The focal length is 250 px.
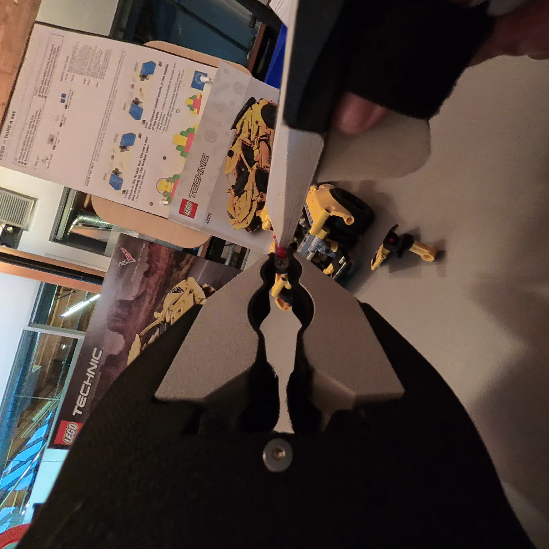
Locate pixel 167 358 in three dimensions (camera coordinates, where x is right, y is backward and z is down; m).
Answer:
(-0.031, -0.075, 0.025)

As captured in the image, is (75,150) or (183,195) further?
(75,150)

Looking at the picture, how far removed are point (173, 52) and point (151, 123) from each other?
13.2 cm

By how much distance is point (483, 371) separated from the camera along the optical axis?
0.12m

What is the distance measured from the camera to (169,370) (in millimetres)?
71

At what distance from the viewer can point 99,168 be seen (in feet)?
1.58

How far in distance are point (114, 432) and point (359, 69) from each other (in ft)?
0.36

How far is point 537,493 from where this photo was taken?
0.09 meters

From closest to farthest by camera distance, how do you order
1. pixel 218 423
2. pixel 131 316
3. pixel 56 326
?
pixel 218 423, pixel 131 316, pixel 56 326

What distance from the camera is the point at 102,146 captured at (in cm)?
48.3

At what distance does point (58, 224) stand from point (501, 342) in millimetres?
4370

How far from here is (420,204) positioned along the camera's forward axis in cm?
18.3

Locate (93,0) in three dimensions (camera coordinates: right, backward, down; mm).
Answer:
(-2110, -3134, -3206)

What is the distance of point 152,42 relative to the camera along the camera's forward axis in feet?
1.56

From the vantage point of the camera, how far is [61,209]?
334.3cm

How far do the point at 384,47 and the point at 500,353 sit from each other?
131mm

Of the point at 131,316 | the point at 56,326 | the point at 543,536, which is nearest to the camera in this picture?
the point at 543,536

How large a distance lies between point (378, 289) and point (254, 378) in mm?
156

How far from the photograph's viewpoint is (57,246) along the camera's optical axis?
10.994 ft

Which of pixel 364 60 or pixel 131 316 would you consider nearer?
pixel 364 60

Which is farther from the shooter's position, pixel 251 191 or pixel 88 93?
pixel 88 93

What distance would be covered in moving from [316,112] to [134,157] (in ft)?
1.66

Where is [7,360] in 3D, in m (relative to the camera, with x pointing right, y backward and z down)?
(-3.330, -3.285, 1.100)
